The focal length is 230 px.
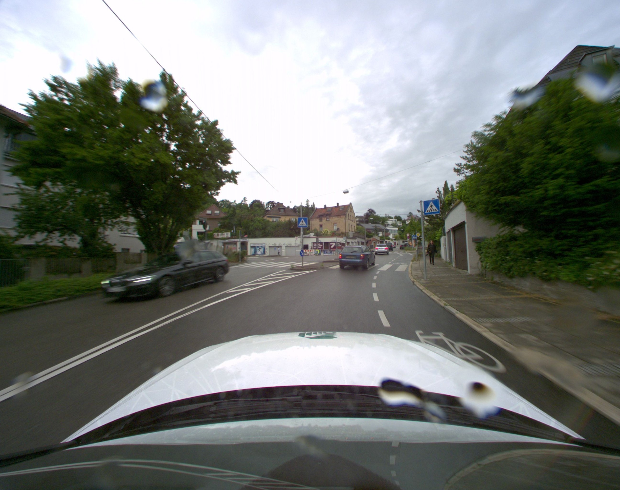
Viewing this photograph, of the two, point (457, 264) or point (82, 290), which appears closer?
point (82, 290)

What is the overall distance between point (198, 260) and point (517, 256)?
1042cm

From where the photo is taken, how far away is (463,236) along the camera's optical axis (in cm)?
1140

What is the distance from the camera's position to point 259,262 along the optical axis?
2015 cm

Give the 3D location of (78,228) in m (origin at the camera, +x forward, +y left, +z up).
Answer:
(13.74, 13.99, 0.86)

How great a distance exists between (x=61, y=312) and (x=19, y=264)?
33.6 ft

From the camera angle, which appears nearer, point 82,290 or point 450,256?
point 82,290

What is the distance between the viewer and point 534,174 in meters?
4.84

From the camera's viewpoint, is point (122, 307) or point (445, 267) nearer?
point (122, 307)

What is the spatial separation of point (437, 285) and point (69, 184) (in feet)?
46.8

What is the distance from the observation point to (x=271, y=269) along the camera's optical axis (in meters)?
14.7

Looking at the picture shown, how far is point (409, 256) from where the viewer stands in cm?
2521

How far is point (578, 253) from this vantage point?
15.9 feet

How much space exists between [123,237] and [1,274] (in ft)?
50.5

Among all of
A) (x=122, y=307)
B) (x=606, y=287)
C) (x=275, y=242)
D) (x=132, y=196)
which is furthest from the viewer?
(x=275, y=242)

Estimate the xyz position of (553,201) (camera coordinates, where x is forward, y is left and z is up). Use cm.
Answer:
(465, -479, 83)

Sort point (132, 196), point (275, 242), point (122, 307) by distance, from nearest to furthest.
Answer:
point (122, 307) → point (132, 196) → point (275, 242)

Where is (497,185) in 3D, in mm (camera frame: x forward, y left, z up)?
(5456, -4309, 1345)

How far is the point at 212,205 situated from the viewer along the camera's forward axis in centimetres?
6242

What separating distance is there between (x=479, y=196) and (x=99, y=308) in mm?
10527

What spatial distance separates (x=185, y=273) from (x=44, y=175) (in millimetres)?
6170

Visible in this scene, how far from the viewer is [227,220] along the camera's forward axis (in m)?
49.1

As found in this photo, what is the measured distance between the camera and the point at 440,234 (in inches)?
736
